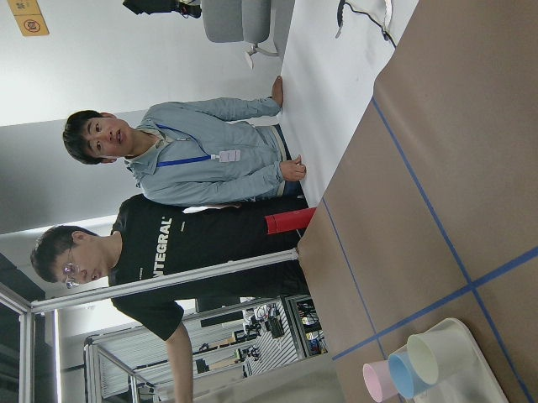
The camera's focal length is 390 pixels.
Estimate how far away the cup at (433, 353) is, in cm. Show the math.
Physical span: about 9.8 cm
Opposite edges: (413, 364), (468, 337)
Span in the image = sqrt((468 - 413)^2 + (364 - 337)^2) = 61 px
Distance from the camera = focal length * physical span / span in the image = 390 * 9.8 / 61 = 62.7 cm
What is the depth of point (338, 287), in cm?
112.4
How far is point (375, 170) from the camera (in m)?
0.814
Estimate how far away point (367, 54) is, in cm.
95.2
